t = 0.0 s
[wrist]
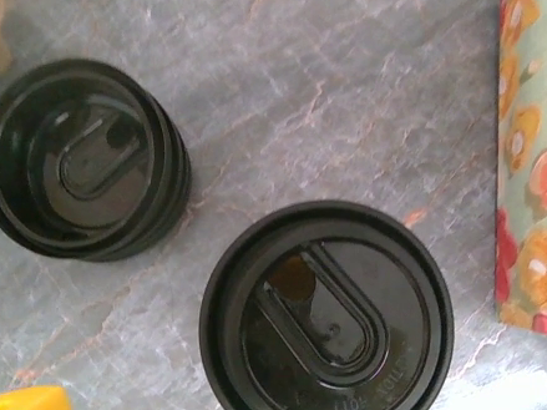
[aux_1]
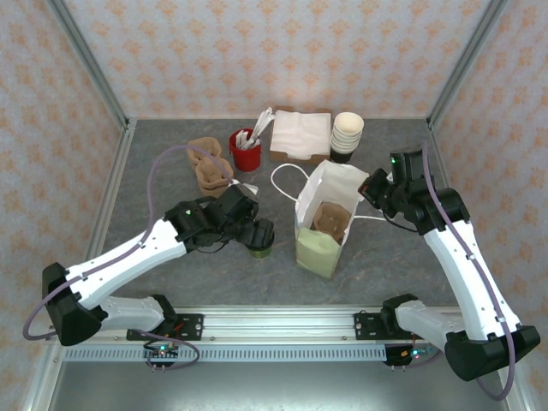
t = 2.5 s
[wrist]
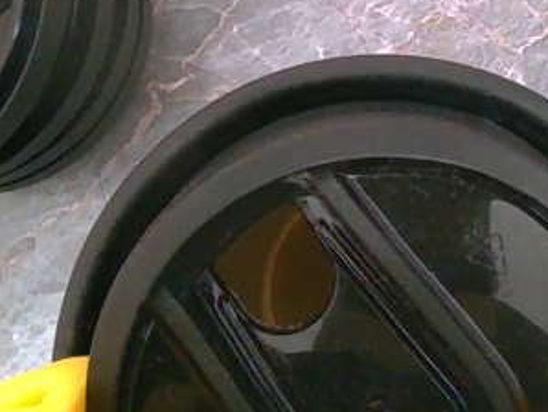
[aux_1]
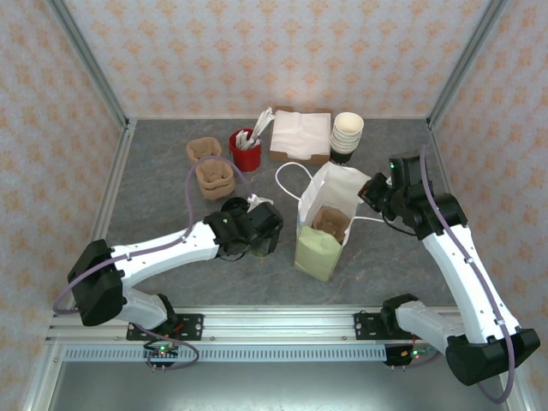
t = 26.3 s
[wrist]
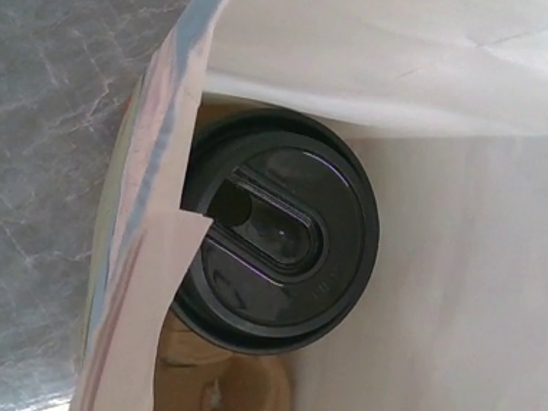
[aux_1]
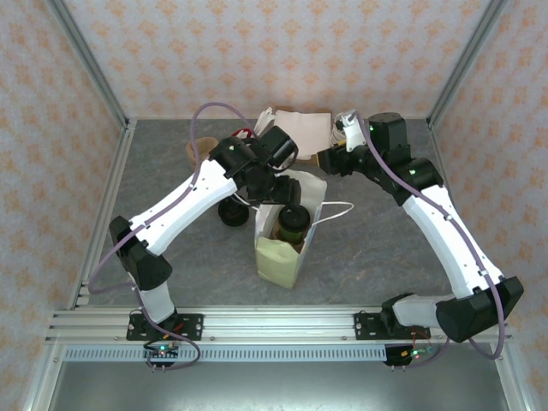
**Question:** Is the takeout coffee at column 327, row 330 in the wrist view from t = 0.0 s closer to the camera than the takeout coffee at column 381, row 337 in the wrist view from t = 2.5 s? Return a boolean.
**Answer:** False

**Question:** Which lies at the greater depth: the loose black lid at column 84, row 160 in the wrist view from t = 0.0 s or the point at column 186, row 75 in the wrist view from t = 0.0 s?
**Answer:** The point at column 186, row 75 in the wrist view from t = 0.0 s

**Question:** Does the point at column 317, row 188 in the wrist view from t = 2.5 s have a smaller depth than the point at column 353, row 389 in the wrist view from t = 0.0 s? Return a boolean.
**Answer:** True

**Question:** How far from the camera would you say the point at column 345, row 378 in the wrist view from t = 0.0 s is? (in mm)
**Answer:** 154 mm

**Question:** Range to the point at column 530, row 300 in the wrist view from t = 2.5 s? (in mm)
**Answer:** 84 mm

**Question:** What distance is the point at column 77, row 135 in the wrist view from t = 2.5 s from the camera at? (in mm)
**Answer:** 186 mm

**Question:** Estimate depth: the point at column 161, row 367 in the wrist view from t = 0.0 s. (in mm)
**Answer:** 267 mm

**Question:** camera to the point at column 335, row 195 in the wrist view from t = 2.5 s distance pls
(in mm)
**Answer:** 86 mm

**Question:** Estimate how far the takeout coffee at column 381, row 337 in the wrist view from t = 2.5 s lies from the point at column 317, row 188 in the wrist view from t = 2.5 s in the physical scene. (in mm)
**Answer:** 20 mm

